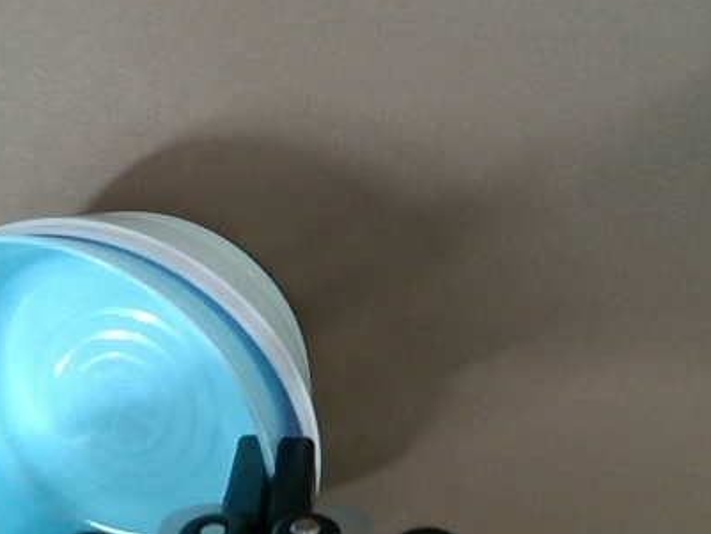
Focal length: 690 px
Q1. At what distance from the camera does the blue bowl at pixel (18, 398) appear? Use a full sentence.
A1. From the viewpoint of this photo, the blue bowl at pixel (18, 398) is 19.8 cm away.

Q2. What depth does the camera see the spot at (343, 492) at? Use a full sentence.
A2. The spot at (343, 492) appears at a camera distance of 23.1 cm.

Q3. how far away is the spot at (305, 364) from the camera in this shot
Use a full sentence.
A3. The spot at (305, 364) lies at roughly 20.6 cm from the camera.

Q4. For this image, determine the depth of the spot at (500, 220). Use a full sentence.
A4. From where the picture was taken, the spot at (500, 220) is about 19.7 cm away.

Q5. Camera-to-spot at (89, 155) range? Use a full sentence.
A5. The distance between the lens and the spot at (89, 155) is 20.1 cm.

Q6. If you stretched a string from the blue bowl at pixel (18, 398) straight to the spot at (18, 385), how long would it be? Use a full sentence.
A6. Measured point to point, the blue bowl at pixel (18, 398) and the spot at (18, 385) are 0.4 cm apart.

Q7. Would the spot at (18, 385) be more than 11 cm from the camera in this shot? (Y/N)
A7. Y.

